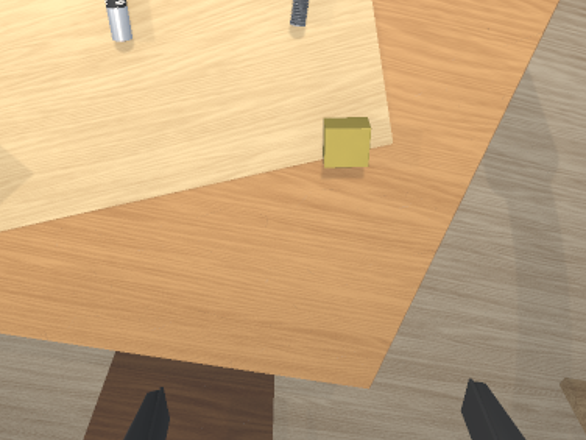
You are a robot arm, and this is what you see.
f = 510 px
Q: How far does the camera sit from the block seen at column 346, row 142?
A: 39.9 centimeters
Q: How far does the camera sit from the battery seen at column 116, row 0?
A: 35.0 centimeters
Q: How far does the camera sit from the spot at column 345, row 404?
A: 206.6 centimeters
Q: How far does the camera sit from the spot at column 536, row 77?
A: 132.7 centimeters
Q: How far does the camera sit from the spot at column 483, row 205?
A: 154.1 centimeters
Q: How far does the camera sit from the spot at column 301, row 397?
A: 203.7 centimeters
